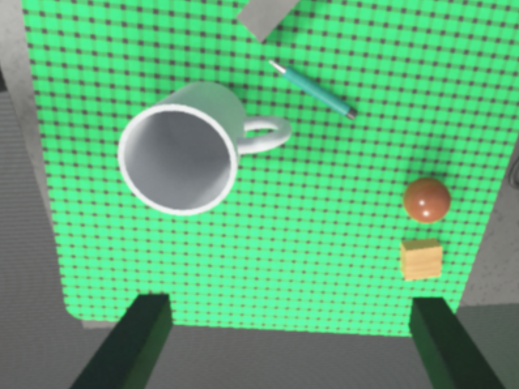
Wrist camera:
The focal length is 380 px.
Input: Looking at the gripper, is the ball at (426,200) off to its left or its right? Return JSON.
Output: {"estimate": "right"}
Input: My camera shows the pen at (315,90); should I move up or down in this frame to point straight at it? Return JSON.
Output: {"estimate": "up"}
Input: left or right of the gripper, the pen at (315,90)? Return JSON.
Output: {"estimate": "right"}
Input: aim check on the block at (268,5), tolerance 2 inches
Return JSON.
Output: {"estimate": false}
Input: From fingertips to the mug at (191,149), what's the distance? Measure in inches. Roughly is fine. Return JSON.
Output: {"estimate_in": 10}
